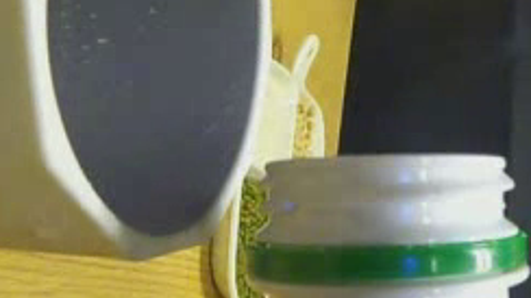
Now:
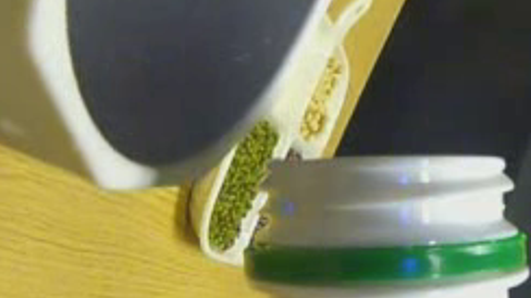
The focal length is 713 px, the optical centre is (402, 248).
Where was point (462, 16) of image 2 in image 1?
[416, 25]
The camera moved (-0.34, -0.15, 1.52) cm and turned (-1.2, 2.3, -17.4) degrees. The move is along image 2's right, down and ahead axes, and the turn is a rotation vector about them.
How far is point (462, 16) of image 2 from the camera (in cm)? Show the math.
In image 1: (416, 25)
Lens distortion: too large to triangulate
Depth ~ 67.5 cm
